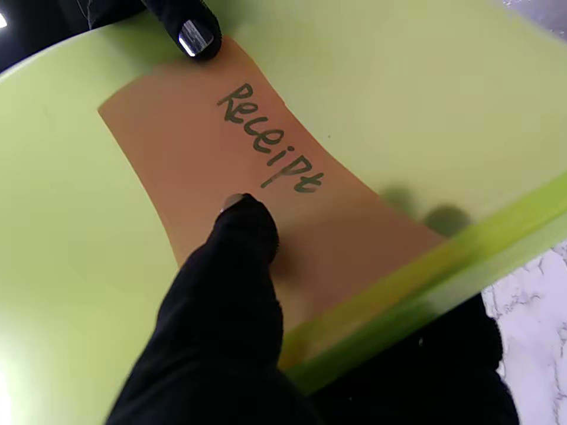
The spot at [52, 69] is farther from the camera than the spot at [318, 82] by 3 cm.
In terms of distance to the camera, between the spot at [407, 51] and the spot at [152, 43] the larger belongs to the spot at [152, 43].
The camera is separated from the spot at [243, 133] by 15 cm.
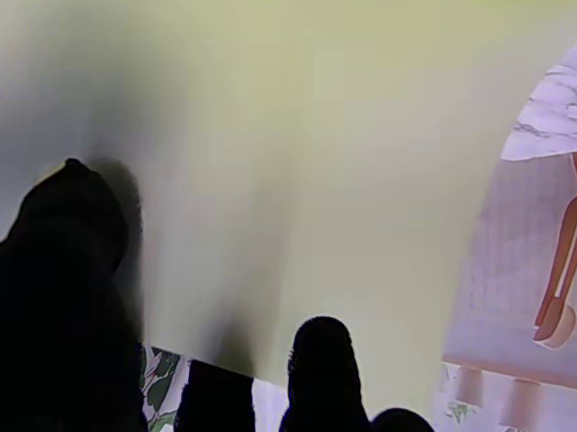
In terms of distance to the camera, between the spot at [549, 408] and the spot at [530, 119] the larger belongs to the spot at [549, 408].
The camera is separated from the spot at [483, 257] by 66 cm.
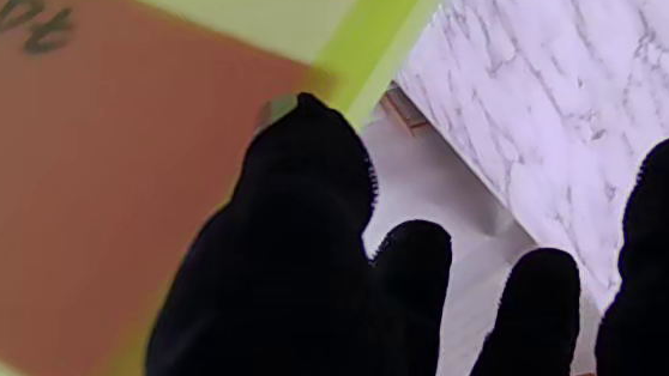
In terms of distance to the camera, between the spot at [385, 37] and the spot at [290, 138] the larger belongs to the spot at [385, 37].
The camera is separated from the spot at [426, 66] by 64 cm.
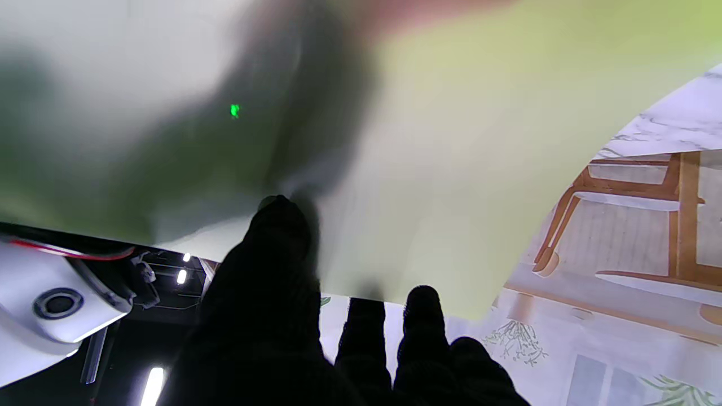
In terms of distance to the camera, between the spot at [512, 318] and the spot at [113, 343] the larger belongs to the spot at [113, 343].
The camera is separated from the spot at [651, 265] by 43 cm.
